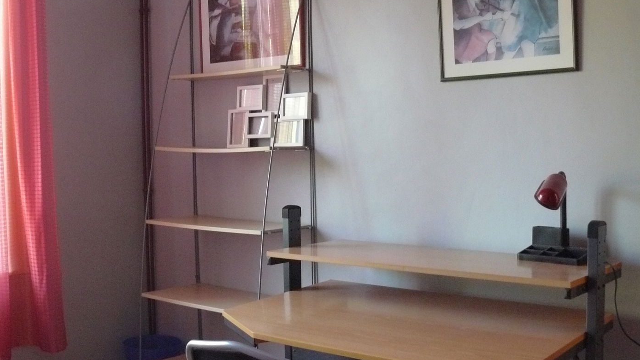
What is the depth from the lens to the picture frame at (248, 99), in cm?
347.0
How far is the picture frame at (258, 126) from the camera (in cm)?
343.0
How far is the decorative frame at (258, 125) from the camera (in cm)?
343.0
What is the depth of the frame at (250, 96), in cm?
347.0
